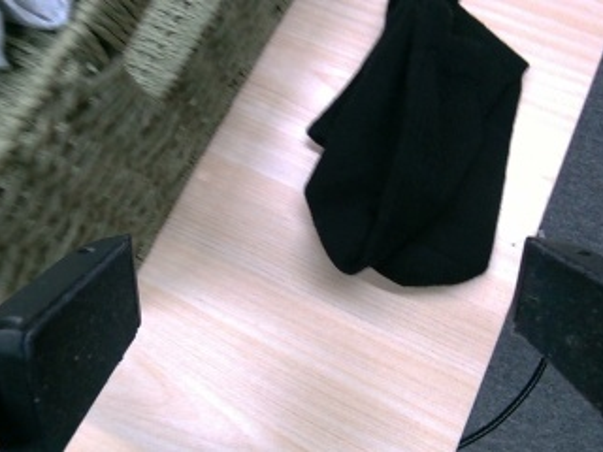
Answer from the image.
* **estimated depth of point (577, 315) (m):** 0.077
* **point (208, 80) distance from lens (m):** 0.196
* **point (85, 78) camera distance (m):** 0.124
